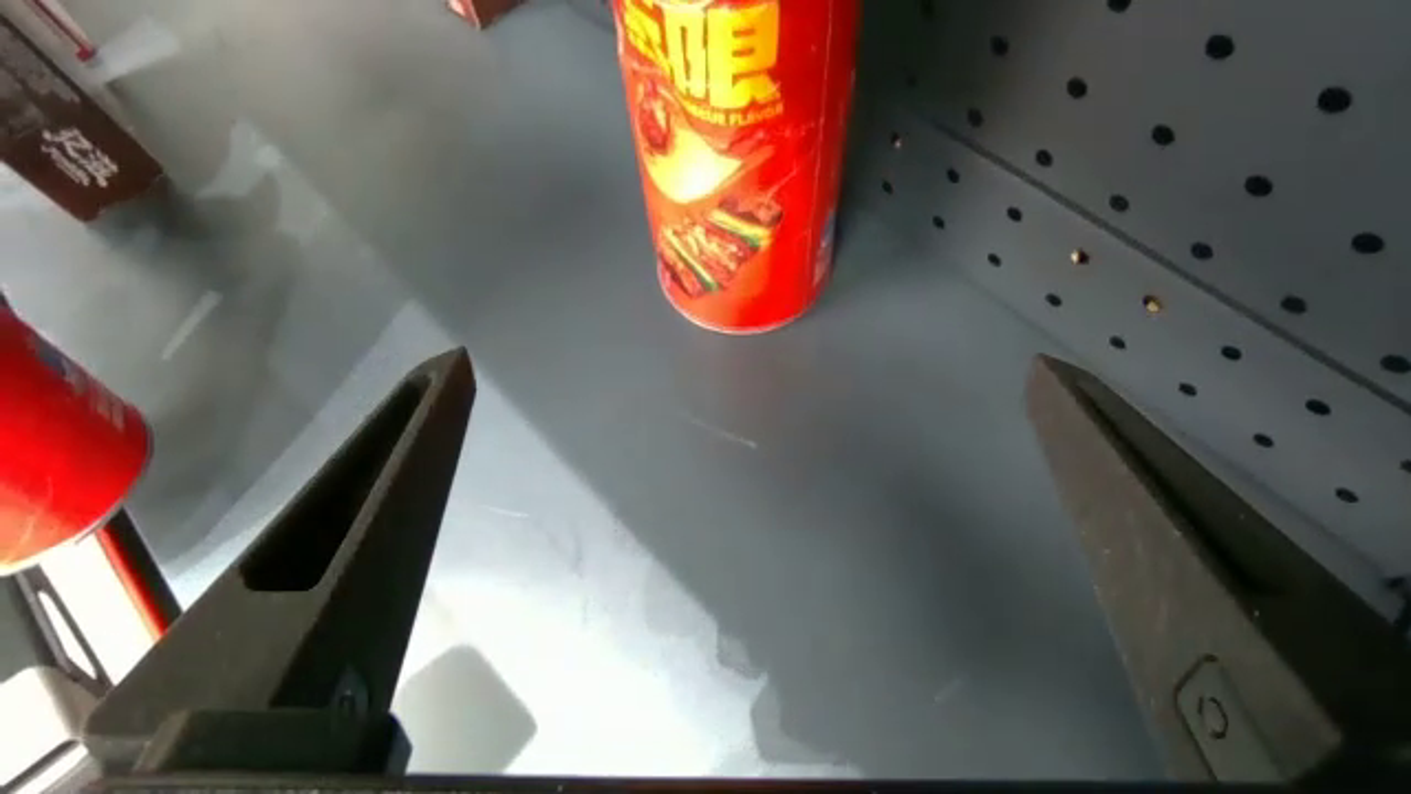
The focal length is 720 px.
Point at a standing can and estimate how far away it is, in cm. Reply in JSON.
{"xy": [739, 153], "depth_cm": 19.0}
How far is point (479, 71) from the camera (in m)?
0.35
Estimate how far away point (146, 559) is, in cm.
26.0
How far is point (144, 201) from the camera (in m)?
0.34
